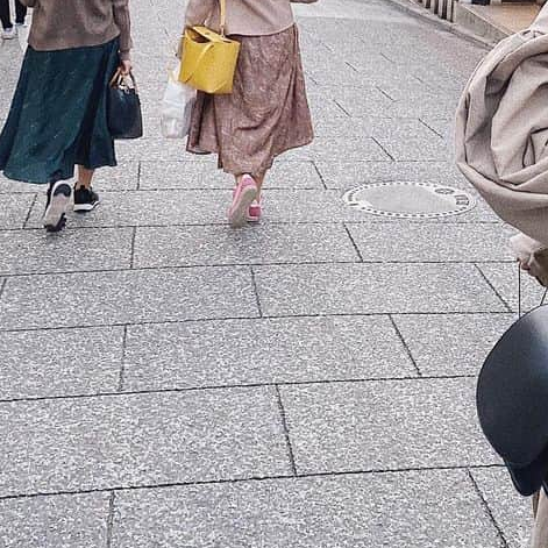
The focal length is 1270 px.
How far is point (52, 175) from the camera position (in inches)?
290

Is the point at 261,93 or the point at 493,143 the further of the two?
the point at 261,93

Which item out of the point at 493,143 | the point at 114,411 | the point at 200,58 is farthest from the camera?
the point at 200,58

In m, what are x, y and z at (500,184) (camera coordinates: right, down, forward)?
(0.40, -0.16, 2.20)

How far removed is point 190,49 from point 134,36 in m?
8.79

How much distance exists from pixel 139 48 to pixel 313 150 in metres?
5.57

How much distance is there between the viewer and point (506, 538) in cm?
416

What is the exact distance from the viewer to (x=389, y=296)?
6.49 m

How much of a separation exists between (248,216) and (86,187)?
1018mm

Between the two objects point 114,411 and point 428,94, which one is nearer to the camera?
point 114,411

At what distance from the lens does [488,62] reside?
228cm

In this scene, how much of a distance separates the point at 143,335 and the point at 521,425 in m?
3.76

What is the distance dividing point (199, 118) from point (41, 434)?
2.98 meters

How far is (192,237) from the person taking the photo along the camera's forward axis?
7.47m

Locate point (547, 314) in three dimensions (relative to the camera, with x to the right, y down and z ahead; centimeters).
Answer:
(54, 8, 246)

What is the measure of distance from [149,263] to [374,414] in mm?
2282

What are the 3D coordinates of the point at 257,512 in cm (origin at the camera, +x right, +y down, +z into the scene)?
(-5, 81, 433)

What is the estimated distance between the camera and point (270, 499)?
14.5 feet

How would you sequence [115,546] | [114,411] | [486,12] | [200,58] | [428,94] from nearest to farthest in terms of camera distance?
1. [115,546]
2. [114,411]
3. [200,58]
4. [428,94]
5. [486,12]

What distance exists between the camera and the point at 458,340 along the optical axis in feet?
19.4

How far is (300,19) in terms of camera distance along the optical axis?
18509 mm

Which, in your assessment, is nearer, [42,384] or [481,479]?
[481,479]

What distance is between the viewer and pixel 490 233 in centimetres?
762
